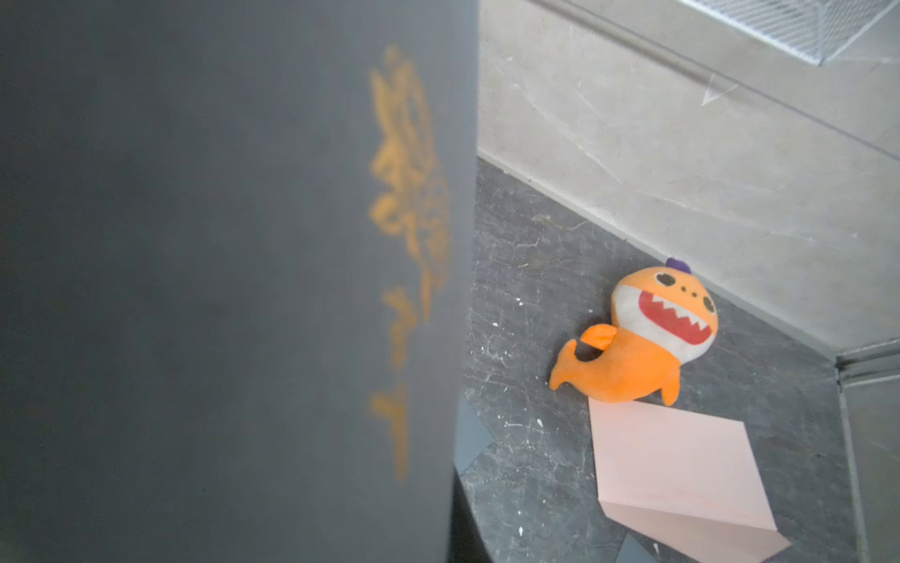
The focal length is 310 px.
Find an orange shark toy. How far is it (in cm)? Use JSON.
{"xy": [663, 327], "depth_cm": 36.9}
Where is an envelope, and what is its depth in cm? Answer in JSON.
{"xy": [679, 483], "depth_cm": 37.1}
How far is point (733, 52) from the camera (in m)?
0.35
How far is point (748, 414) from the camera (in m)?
0.43
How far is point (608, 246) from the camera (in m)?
0.52
